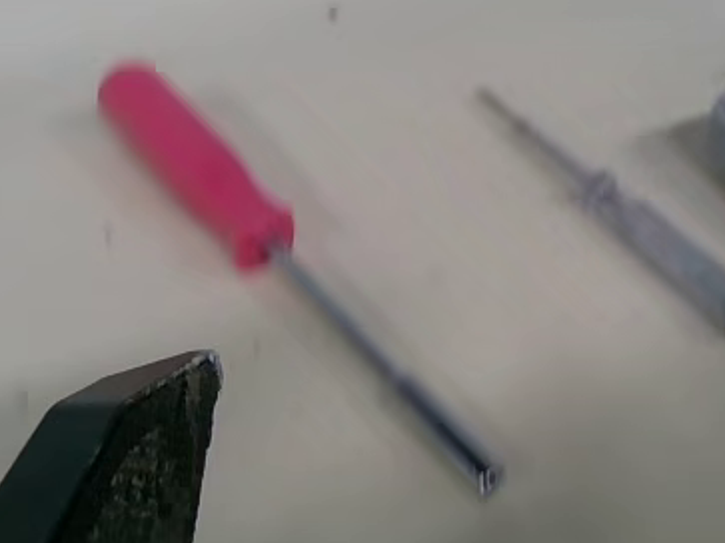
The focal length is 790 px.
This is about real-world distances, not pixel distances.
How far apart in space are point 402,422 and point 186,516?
7.1cm

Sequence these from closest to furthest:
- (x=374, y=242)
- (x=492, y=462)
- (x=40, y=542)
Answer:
(x=40, y=542) → (x=492, y=462) → (x=374, y=242)

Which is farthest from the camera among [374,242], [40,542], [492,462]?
[374,242]

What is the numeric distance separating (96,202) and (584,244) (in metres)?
0.121

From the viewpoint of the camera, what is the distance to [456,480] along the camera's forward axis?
149 mm

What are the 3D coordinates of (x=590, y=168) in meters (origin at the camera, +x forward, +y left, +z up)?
(0.222, -0.065, 0.029)

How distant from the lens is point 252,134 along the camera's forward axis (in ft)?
0.722

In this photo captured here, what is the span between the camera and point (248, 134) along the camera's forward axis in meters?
0.220

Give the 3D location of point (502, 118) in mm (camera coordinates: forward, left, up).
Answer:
(236, -42, 46)

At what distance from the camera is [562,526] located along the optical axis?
14.0 centimetres

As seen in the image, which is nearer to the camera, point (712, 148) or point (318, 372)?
point (318, 372)

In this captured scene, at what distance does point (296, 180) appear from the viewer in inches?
8.17

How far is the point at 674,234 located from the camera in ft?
0.648

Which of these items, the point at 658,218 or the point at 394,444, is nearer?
the point at 394,444

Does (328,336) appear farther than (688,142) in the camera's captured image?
No

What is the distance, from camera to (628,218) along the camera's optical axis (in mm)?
203

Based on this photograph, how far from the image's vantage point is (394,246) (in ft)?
0.634

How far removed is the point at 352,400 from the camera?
160 mm

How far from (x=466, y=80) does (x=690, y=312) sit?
0.105 meters

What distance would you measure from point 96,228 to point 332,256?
5.5 cm

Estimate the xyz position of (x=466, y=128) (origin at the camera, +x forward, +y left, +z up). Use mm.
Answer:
(231, -31, 42)

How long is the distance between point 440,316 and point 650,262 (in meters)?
0.060

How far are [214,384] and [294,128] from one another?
13.1 cm
